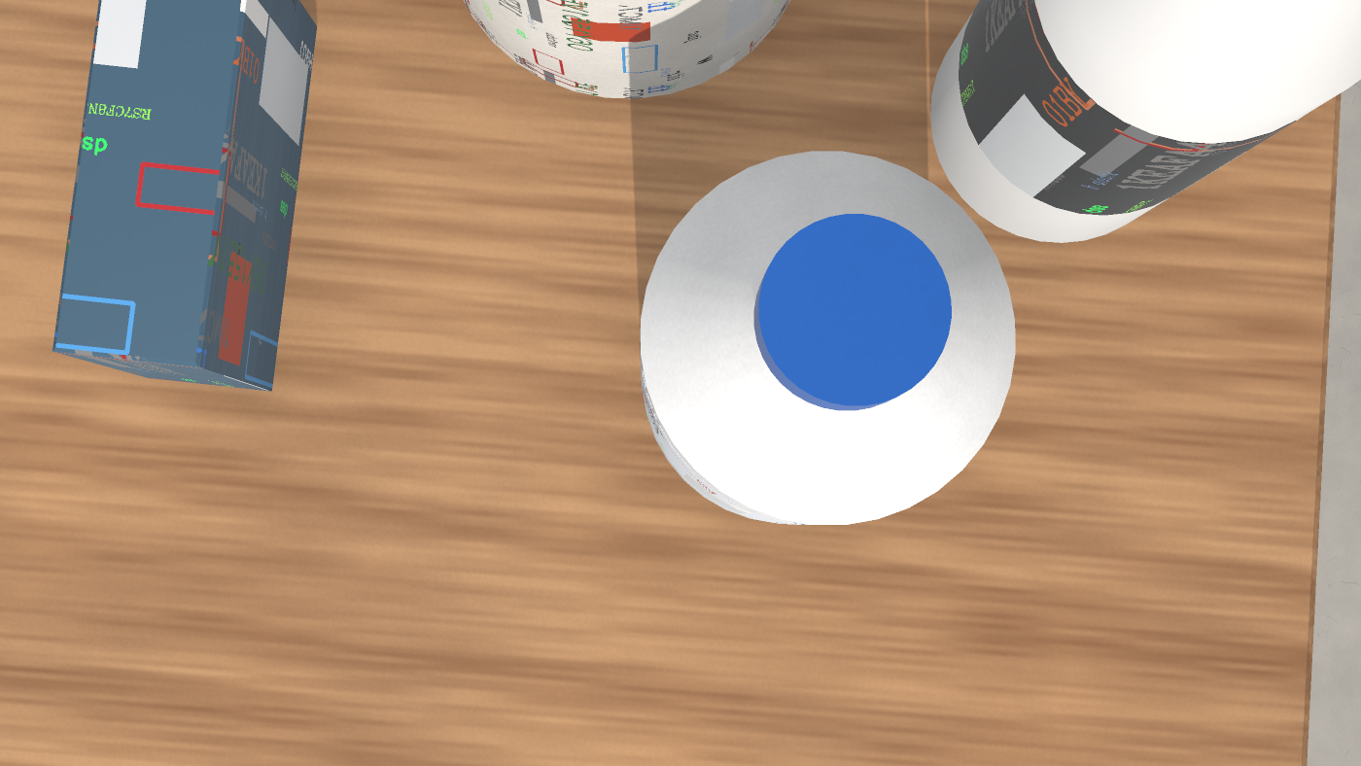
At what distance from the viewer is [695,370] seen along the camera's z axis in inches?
12.48

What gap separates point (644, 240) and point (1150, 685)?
15.5cm

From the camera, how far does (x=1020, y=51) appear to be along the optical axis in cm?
33.5

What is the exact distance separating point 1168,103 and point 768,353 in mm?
77

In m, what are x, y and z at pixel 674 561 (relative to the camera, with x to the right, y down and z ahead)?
(-0.001, 0.041, 0.424)

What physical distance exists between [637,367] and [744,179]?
0.348 feet

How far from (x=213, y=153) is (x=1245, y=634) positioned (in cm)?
25.2

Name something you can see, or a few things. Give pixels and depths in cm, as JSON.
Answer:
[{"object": "bottle", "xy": [824, 340], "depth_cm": 28.6}]

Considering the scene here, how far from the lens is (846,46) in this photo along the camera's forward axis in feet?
1.423

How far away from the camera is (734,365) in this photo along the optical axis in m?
0.309

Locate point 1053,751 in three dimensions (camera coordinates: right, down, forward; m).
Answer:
(0.085, 0.084, 0.423)

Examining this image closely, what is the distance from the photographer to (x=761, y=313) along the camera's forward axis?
286 mm

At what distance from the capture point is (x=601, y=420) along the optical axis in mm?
426

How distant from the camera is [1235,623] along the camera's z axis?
1.396 ft

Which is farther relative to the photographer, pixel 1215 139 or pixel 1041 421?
pixel 1041 421

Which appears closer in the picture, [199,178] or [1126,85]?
[1126,85]

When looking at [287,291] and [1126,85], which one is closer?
[1126,85]

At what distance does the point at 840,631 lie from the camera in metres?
0.424
